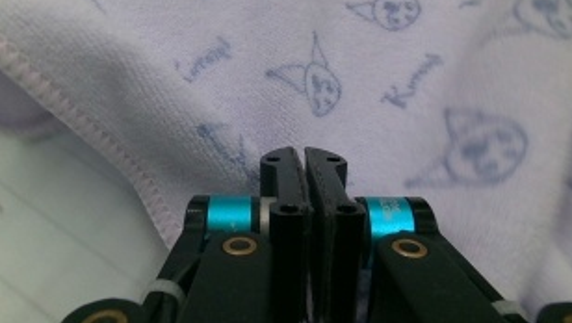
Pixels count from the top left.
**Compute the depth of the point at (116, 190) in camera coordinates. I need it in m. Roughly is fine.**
0.12 m

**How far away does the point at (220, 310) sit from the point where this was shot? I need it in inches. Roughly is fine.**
2 in

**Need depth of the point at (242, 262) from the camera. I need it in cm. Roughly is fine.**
7 cm

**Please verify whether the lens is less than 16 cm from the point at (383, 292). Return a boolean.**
true

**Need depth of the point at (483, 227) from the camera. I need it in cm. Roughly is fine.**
10 cm

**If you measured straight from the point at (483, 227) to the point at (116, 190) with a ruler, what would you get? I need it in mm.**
101 mm

